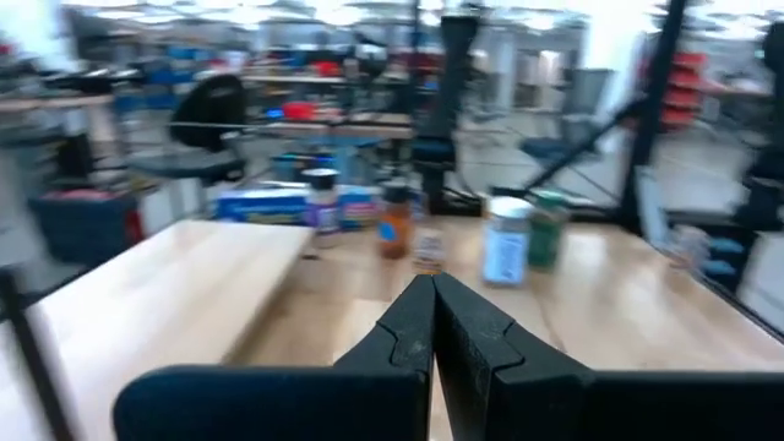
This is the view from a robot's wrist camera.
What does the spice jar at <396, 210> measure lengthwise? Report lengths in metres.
The true length of the spice jar at <396, 210>, not its pixel size, is 0.109 metres.
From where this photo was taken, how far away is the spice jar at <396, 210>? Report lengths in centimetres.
Along the camera's viewing axis, the spice jar at <396, 210> is 55.0 centimetres out.
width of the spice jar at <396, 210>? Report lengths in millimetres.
A grasp on the spice jar at <396, 210> requires a jaw opening of about 43 millimetres.
